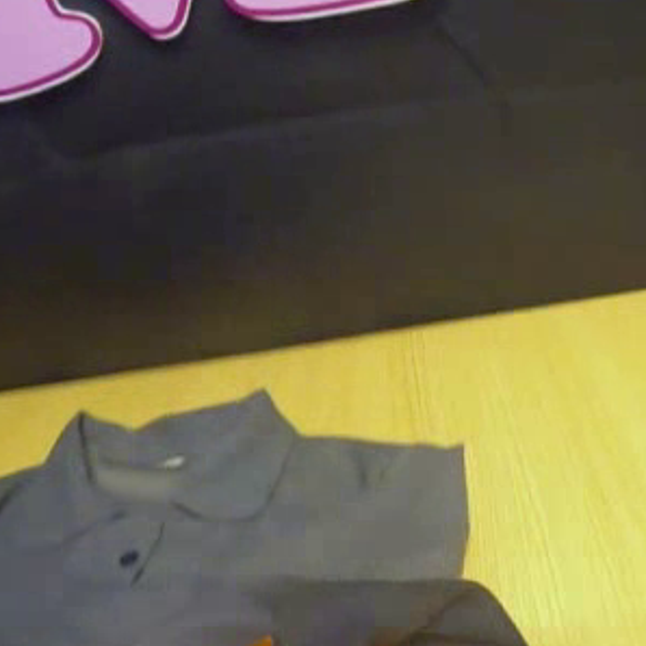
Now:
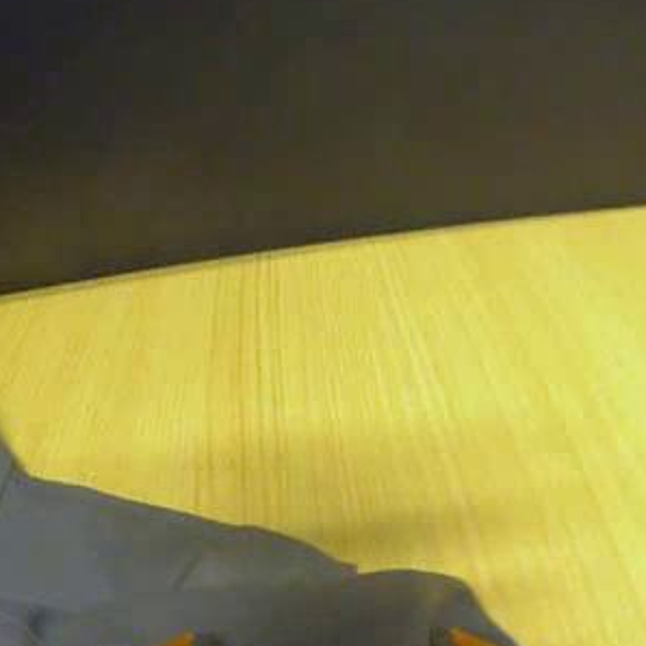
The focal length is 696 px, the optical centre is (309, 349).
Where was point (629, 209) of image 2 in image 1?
[629, 291]
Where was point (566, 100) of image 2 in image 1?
[580, 235]
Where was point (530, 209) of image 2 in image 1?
[569, 295]
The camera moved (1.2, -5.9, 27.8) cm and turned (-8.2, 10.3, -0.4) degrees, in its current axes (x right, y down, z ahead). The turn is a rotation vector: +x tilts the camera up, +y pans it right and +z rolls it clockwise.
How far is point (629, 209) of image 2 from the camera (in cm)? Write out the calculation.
Same point in image 1: (629, 291)
Lens distortion: too large to triangulate
Depth by eye ≈ 34.2 cm
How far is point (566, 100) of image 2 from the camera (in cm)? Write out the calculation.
Same point in image 1: (580, 235)
Lens distortion: too large to triangulate
Depth by eye ≈ 28.2 cm
